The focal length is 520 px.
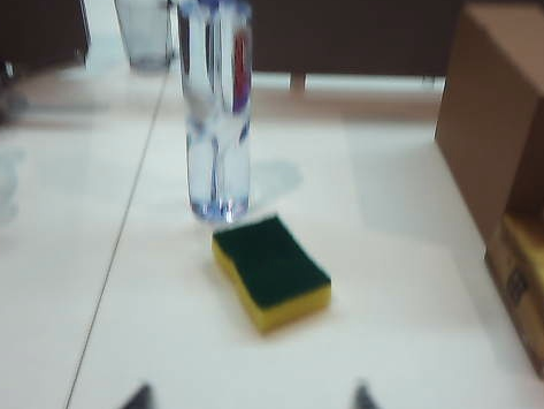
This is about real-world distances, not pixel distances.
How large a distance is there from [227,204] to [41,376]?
224 millimetres

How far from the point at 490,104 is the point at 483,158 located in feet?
0.183

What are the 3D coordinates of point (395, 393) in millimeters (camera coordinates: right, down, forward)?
(93, 142, 391)

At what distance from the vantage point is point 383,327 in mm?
441

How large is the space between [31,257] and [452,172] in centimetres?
46.7

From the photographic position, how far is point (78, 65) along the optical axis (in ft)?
2.262

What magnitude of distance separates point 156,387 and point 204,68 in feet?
0.844

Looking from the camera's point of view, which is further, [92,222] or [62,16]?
[62,16]

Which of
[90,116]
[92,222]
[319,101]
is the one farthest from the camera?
[319,101]

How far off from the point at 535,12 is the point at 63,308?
583 mm

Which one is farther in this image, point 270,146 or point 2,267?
point 270,146

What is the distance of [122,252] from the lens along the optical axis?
0.506 meters

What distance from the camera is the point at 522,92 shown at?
44.4 cm

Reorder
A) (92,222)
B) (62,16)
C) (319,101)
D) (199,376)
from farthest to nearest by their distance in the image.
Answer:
1. (319,101)
2. (62,16)
3. (92,222)
4. (199,376)

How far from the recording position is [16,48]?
2.264 ft

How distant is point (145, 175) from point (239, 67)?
214 mm

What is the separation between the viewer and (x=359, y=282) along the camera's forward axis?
48.2 cm

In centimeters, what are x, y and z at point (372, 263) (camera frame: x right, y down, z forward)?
(9.7, 5.7, 50.4)

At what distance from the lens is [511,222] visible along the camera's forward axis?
46.9 cm

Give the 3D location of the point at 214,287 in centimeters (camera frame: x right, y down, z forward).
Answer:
(-5.1, 7.4, 47.4)

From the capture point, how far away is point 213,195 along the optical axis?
528mm

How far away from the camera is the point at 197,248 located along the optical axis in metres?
0.514
